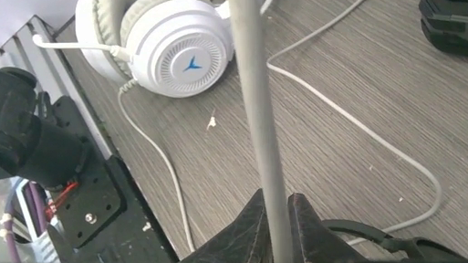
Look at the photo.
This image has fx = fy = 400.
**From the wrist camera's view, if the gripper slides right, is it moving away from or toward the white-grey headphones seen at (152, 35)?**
away from

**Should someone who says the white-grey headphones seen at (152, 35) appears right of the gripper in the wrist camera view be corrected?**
yes

